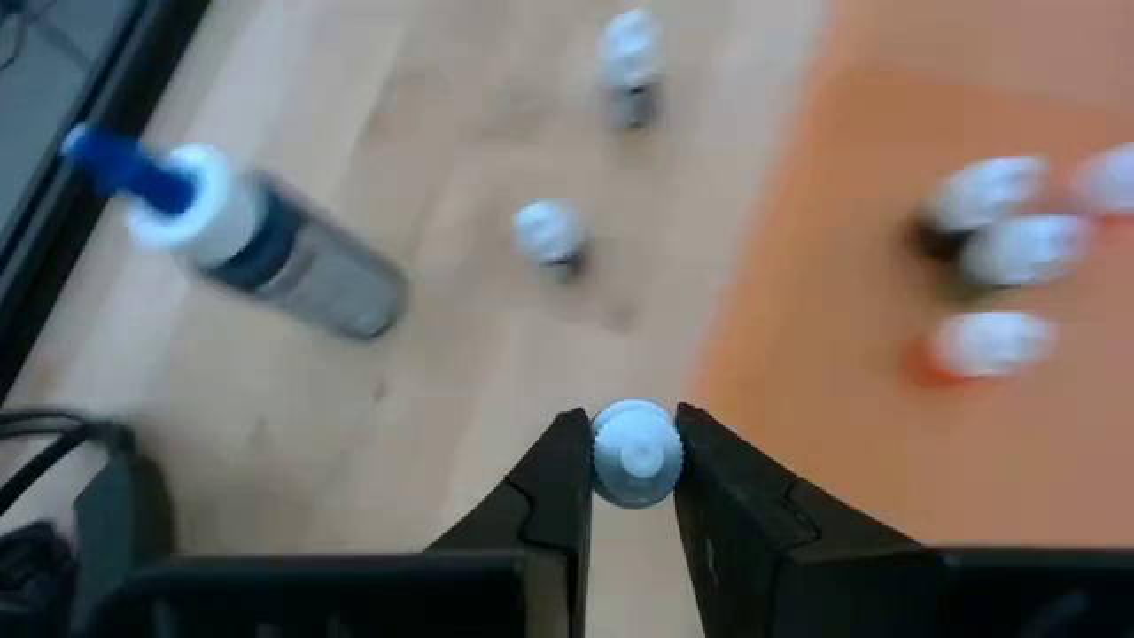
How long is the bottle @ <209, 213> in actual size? Around 116 millimeters, longest side.
